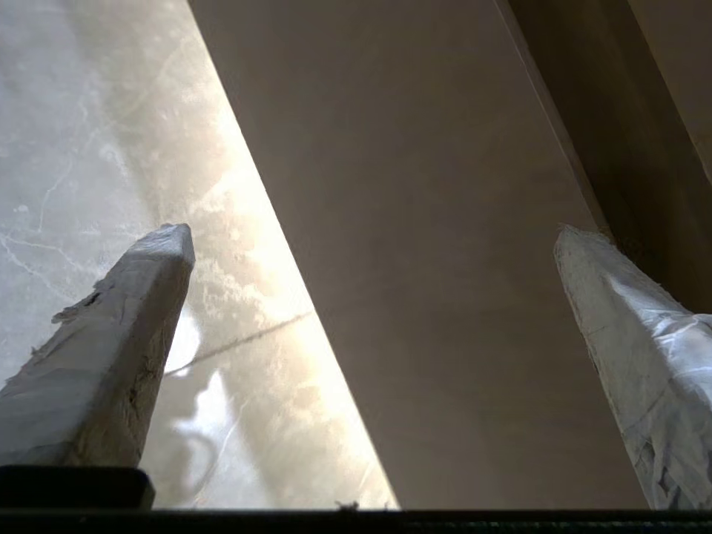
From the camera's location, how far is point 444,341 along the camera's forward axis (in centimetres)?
22.9

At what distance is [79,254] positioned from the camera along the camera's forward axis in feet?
1.610

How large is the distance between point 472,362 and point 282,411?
37.1 centimetres

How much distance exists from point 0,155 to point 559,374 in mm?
556

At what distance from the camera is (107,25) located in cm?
54.8

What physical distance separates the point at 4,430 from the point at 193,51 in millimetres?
612

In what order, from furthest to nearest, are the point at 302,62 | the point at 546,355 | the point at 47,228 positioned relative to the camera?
the point at 47,228, the point at 302,62, the point at 546,355

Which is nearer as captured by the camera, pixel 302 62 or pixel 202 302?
pixel 302 62

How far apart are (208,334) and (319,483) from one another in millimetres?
210

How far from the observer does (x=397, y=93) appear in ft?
0.636

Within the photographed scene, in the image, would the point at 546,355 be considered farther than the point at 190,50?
No

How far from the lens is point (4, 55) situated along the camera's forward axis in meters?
0.499

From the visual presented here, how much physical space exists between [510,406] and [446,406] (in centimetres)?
5.0

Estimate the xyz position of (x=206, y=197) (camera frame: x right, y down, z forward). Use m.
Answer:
(-0.174, -0.080, 0.554)

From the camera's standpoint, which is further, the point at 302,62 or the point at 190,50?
the point at 190,50

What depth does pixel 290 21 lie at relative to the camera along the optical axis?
248 mm

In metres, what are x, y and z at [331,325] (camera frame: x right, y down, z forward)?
(-0.018, 0.044, 0.358)

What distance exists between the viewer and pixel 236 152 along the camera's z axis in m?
0.581

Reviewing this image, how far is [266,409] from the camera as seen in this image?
53.3 centimetres

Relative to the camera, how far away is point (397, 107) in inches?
7.71

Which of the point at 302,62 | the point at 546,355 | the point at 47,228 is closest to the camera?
the point at 546,355

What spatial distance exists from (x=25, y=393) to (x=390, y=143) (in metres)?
0.166

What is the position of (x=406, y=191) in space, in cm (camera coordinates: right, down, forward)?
(2.2, -3.2, 20.9)
